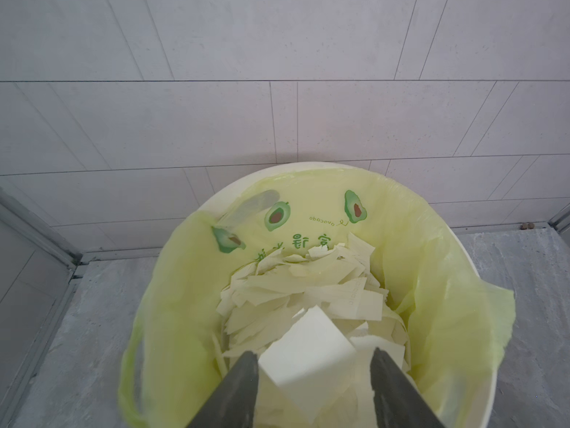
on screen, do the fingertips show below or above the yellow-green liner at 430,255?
below

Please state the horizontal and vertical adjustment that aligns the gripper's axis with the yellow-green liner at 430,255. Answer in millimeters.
right: 107 mm, then down: 43 mm

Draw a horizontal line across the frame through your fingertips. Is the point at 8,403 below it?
yes

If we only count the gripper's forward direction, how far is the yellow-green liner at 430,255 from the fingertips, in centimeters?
approx. 12.7 cm

